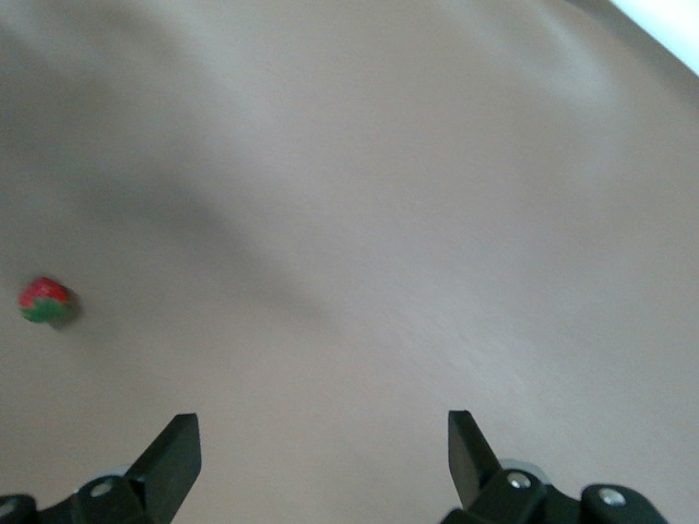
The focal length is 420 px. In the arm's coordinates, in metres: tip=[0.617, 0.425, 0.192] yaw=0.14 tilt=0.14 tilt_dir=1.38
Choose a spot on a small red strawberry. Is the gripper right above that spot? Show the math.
Small red strawberry: at (45, 300)
Where the gripper would land: (327, 340)
Gap right in the image ≈ -0.215 m
Gap up in the image ≈ 0.036 m
Image right, in the arm's axes = (cos(yaw), sin(yaw)) = (cos(0.14), sin(0.14)) = (0.990, 0.140)
Image up, in the arm's axes = (-sin(yaw), cos(yaw)) = (-0.140, 0.990)
Move = gap right × image right + gap up × image up = -0.215 × (0.990, 0.140) + 0.036 × (-0.140, 0.990) = (-0.218, 0.006) m
New position = tip + move = (0.617, 0.425) + (-0.218, 0.006) = (0.399, 0.431) m
Distance to move = √((-0.218)² + 0.006²) = 0.218 m
Lined up (within 0.02 m)? 0.218 ≥ 0.02, so no
